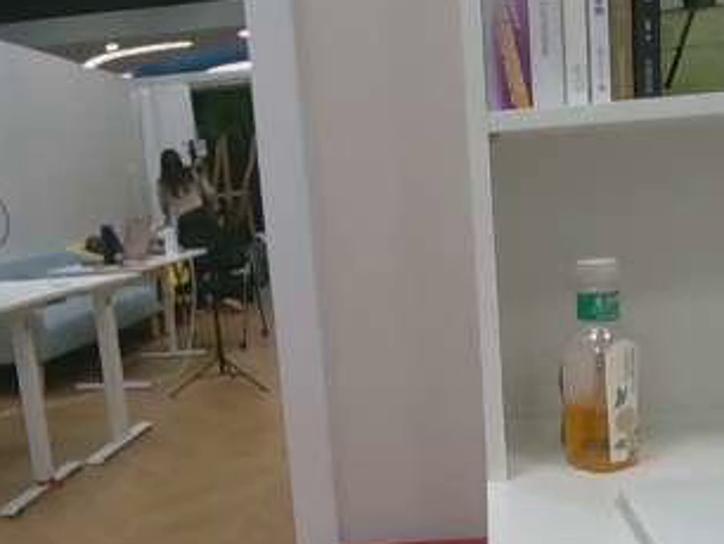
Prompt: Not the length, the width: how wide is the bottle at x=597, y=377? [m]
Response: I'd put it at 0.071 metres.

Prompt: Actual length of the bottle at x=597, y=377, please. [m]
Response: Somewhere around 0.203 metres.

